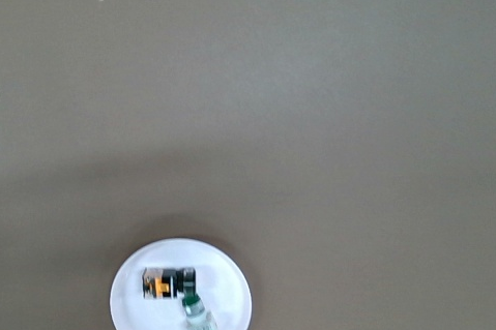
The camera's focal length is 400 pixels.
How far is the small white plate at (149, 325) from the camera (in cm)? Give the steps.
Physical size ≈ 18.5 cm
Edge pixels: (110, 304), (251, 304)
Apparent size = 251 − 110 = 141 px
Distance = focal length × physical size ÷ apparent size = 400 × 18.5 ÷ 141 = 52.5 cm
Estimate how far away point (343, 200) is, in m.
0.500
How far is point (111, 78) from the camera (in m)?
0.473
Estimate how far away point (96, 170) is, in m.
0.500
